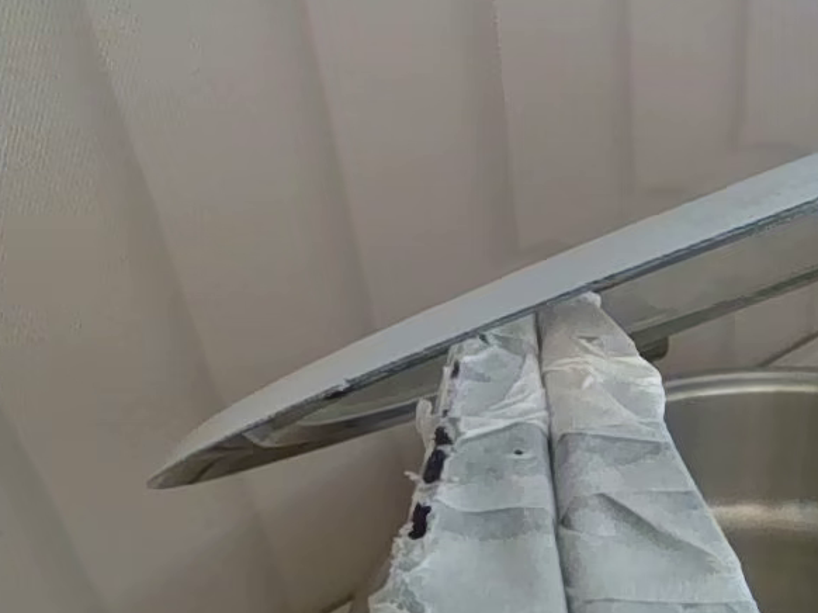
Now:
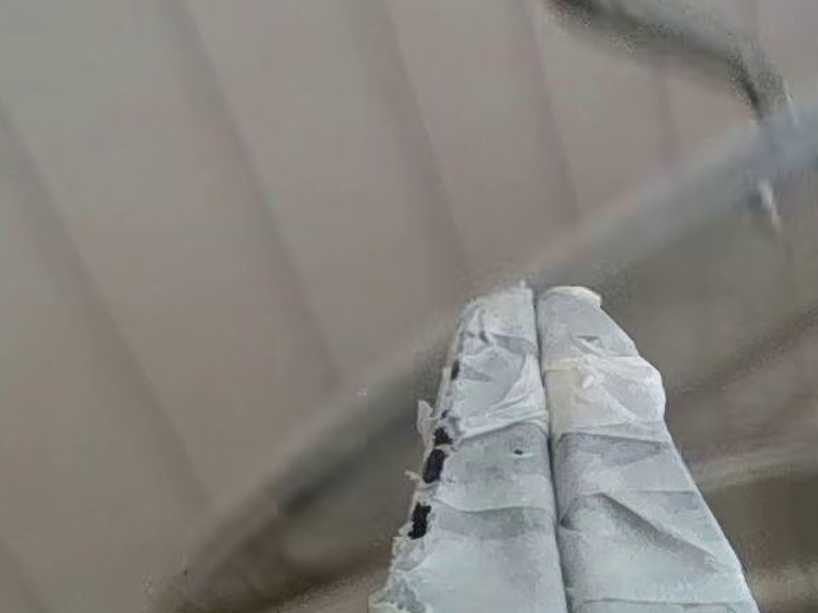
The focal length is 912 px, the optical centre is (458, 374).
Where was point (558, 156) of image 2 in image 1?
[626, 21]
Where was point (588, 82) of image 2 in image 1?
out of view
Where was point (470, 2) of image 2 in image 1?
out of view
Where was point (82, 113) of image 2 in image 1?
out of view
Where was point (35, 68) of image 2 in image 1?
out of view
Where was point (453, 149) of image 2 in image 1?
out of view
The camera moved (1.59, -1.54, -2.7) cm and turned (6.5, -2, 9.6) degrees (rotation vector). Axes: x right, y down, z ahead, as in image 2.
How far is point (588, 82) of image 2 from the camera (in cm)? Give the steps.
In image 1: out of view, so can't triangulate
Depth ≈ 43.1 cm
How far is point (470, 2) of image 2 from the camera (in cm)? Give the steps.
In image 1: out of view, so can't triangulate
Depth ≈ 38.2 cm
